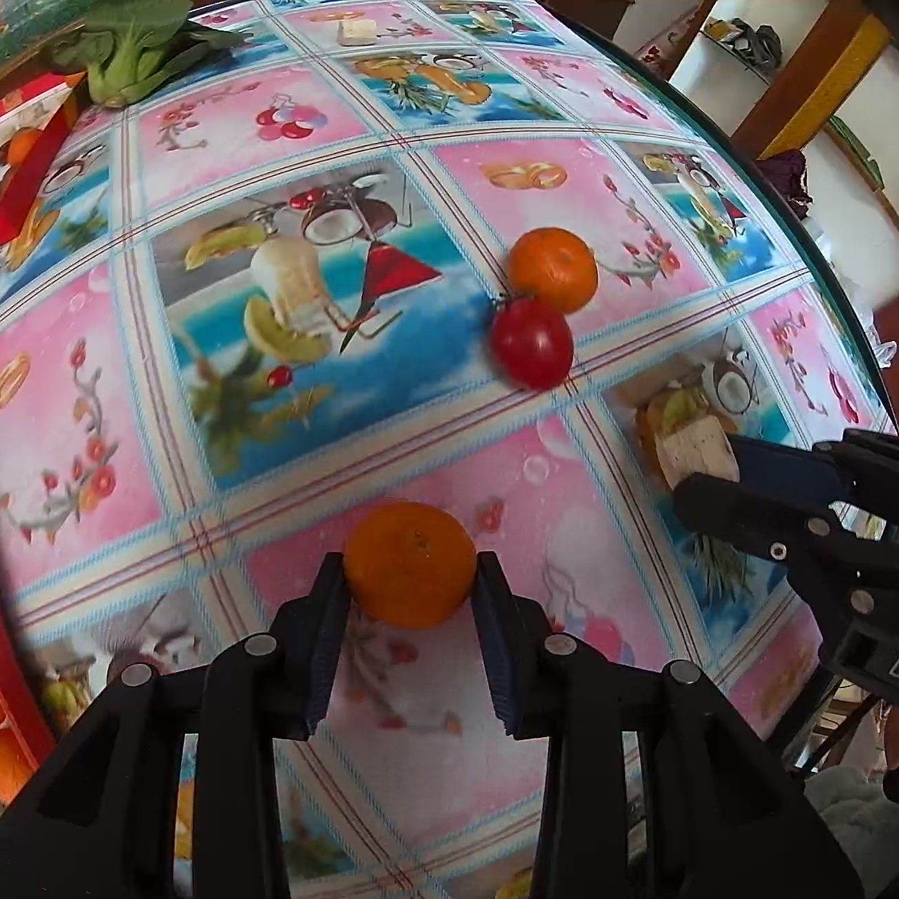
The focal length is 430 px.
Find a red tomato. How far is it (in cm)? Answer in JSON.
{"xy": [532, 342], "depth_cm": 13.0}
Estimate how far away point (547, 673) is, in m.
0.071
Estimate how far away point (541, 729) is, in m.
0.064
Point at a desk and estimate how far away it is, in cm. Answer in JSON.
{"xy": [306, 131], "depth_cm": 17.7}
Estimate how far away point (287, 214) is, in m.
0.160
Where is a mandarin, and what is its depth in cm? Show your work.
Pixel: (409, 563)
Endpoints: (343, 554), (474, 575)
Size in pixels = sqrt((474 - 343)^2 + (575 - 554)^2) = 133 px
Physical size: about 3.4 cm
Depth = focal length * physical size / size in pixels = 430 * 3.4 / 133 = 11.0 cm
